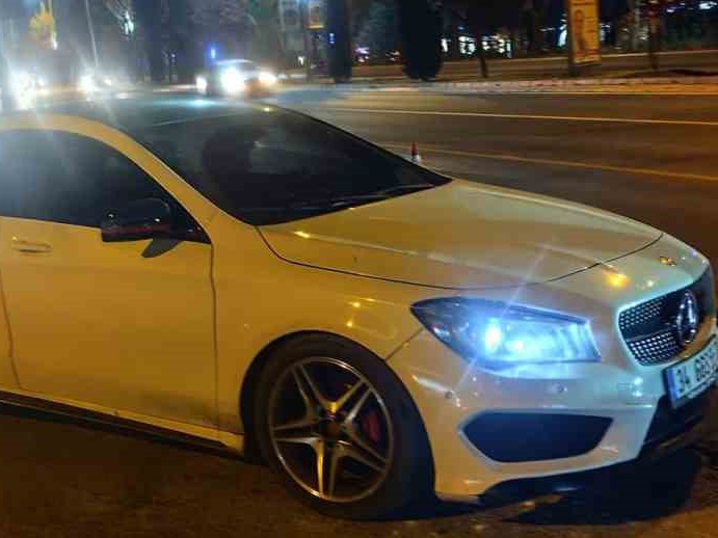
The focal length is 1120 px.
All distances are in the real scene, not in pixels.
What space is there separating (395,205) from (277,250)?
30.2 inches

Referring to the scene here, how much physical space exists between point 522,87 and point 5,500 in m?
29.1

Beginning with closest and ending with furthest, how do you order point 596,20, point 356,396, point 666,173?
point 356,396 → point 666,173 → point 596,20

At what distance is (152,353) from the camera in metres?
4.41

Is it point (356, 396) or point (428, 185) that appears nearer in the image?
point (356, 396)

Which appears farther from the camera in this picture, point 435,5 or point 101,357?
point 435,5

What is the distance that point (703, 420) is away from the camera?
427 cm

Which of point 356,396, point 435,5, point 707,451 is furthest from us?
point 435,5

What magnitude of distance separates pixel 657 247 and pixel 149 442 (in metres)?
2.35

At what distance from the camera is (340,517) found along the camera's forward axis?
13.6 ft

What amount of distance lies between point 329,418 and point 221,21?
73061 millimetres

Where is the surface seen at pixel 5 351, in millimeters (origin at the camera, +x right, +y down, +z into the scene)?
(-1584, 370, 4890)

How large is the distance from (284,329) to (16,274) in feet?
4.80

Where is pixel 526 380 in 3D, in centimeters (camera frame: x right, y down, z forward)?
(54, 37, 374)

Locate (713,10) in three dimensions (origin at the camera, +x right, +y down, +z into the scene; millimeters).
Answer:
(16408, -12052, 55119)

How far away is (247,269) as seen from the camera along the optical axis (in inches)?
163

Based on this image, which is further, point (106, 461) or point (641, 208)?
point (641, 208)

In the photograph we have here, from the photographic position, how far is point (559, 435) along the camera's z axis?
379cm

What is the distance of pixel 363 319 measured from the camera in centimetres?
387

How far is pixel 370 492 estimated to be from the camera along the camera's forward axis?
4044 mm

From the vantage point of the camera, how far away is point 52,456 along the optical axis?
5.01 meters

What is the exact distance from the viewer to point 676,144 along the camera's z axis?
1580 centimetres

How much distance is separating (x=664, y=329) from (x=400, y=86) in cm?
3667
